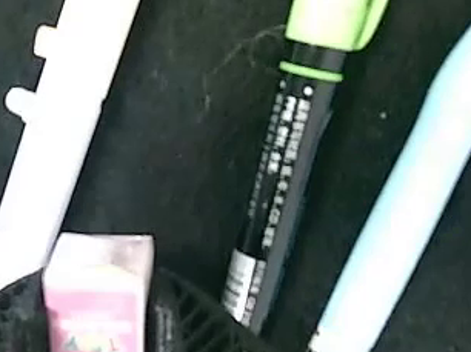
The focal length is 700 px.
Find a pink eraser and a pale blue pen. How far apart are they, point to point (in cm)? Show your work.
Pink eraser: at (99, 275), depth ≈ 12.1 cm
Pale blue pen: at (468, 88), depth ≈ 12.6 cm
Offset in the image plane ≈ 7.4 cm
Depth offset = 12.6 - 12.1 = 0.5 cm
Distance = √(offset in the image plane² + depth offset²) = √(7.4² + 0.5²) = 7.4 cm
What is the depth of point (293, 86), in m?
0.126
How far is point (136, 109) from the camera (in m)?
0.138
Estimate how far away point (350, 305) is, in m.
0.139
